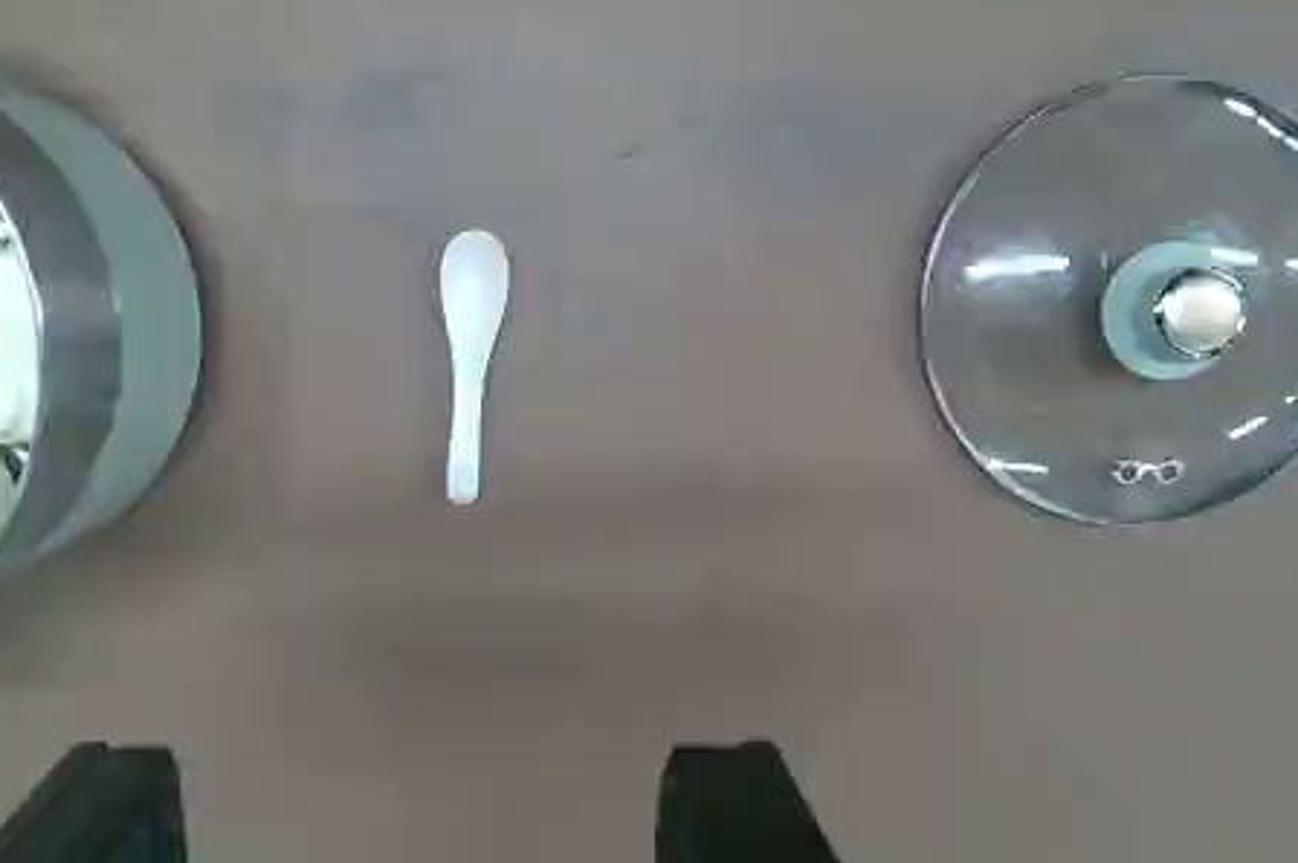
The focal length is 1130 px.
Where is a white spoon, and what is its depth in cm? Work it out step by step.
Pixel: (476, 273)
Edges: (475, 230), (475, 496)
Size in pixels = 496 - 230 = 266 px
Real size ~ 14.3 cm
Depth = focal length * real size / size in pixels = 1130 * 14.3 / 266 = 60.7 cm
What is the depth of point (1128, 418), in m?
0.593
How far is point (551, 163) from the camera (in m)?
0.589
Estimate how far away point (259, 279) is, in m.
0.600
